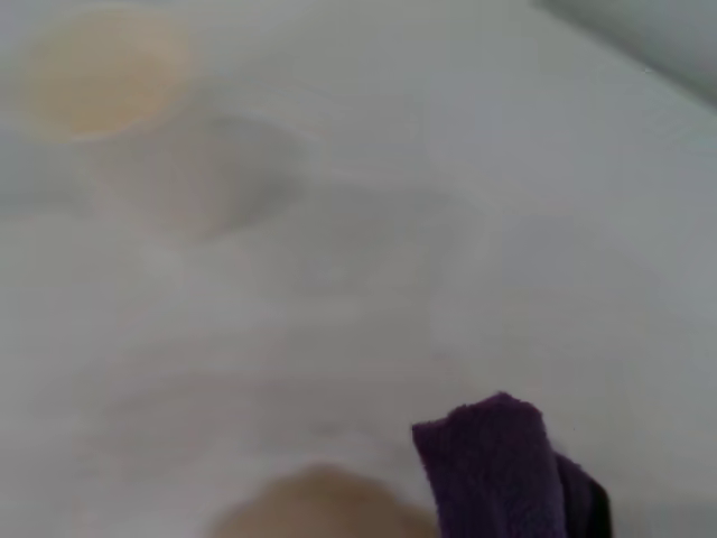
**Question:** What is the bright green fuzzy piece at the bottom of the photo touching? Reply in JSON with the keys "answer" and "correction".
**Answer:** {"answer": null, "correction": "The fuzzy piece at the bottom is dark purple, not bright green, and it isn't clear that it is touching anything."}

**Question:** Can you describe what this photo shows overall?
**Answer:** The photo is a very blurry view of a pale, greyish-white area. A pale object with a yellowish round top is at the upper left, and a tan rounded shape is at the bottom edge. A dark purple, fuzzy-looking piece sticks up from the bottom right and is the sharpest thing in view.

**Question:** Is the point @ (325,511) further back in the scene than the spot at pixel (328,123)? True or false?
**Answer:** false

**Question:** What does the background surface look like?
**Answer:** A blurry, pale greyish-white surface

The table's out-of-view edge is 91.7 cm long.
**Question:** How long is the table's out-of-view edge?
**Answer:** 91.7 cm

